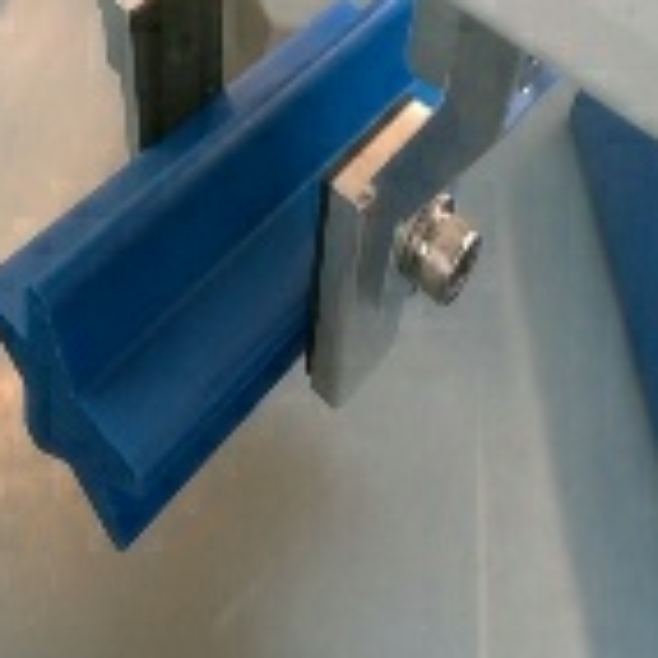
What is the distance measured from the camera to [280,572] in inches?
8.52

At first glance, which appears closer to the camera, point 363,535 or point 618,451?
point 363,535

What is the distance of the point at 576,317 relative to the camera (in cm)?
29.4

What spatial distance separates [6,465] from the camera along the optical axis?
0.721 ft

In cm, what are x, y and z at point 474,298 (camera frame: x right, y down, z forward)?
(5.5, -0.8, 29.1)

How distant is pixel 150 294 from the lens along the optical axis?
5.20 inches

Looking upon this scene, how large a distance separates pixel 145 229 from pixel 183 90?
3.4 cm

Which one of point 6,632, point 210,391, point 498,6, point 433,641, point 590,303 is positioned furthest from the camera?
point 590,303

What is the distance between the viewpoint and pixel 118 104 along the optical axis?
0.326m

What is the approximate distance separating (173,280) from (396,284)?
0.135 feet

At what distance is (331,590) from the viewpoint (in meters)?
0.216

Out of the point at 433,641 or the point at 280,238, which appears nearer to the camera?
the point at 280,238

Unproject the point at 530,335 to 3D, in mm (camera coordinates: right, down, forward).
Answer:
(75, 3, 285)

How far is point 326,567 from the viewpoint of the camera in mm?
220

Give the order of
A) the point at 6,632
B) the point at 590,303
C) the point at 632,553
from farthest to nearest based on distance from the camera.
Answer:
the point at 590,303
the point at 632,553
the point at 6,632

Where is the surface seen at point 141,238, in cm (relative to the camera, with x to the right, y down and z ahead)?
(-3.4, -1.2, 12.8)

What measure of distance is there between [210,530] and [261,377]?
0.098m

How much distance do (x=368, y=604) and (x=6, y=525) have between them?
112 millimetres

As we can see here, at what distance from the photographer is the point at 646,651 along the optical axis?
22.3cm

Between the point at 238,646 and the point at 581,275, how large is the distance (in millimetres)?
184

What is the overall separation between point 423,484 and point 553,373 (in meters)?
0.067

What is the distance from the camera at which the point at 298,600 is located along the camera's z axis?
21.3cm

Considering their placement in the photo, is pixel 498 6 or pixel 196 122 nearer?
pixel 498 6
